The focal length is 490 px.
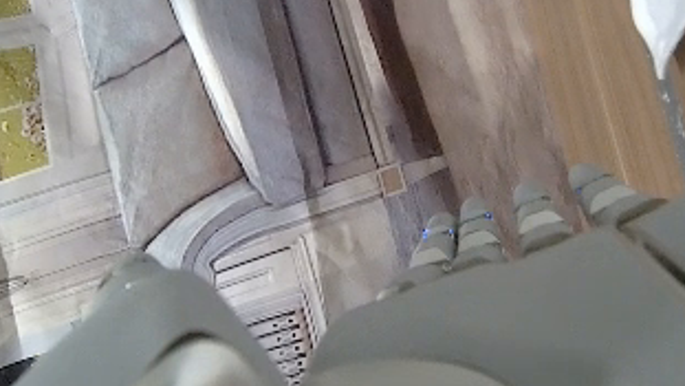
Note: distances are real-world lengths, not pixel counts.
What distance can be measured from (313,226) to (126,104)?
276 mm

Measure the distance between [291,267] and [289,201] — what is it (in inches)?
2.46

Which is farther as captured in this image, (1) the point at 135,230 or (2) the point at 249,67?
(1) the point at 135,230

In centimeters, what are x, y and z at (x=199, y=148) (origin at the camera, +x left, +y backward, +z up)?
(15.9, -56.7, 4.8)

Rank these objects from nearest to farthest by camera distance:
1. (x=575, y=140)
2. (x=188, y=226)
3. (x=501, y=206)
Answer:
(x=575, y=140) → (x=501, y=206) → (x=188, y=226)

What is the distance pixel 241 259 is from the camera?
54.3cm

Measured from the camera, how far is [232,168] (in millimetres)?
550

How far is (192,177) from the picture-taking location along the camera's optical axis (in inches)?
22.42

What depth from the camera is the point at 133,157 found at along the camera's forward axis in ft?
1.958

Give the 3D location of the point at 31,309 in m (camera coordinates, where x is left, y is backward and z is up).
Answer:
(0.352, -0.605, -0.120)

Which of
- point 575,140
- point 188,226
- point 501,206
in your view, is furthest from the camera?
point 188,226

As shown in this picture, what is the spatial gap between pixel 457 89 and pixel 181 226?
33.7cm

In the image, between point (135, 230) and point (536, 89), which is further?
point (135, 230)

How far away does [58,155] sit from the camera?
60.8 cm

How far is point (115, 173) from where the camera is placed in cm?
60.1

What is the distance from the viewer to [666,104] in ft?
0.790

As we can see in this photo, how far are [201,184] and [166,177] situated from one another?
48 millimetres

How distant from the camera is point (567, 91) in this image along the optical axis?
41.7 centimetres

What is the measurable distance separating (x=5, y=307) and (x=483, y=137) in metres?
0.569

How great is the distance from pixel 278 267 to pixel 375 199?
0.121 metres

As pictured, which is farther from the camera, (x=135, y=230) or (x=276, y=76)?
(x=135, y=230)

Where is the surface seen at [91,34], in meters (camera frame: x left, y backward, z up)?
(0.305, -0.616, 0.181)

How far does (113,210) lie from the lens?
23.65 inches
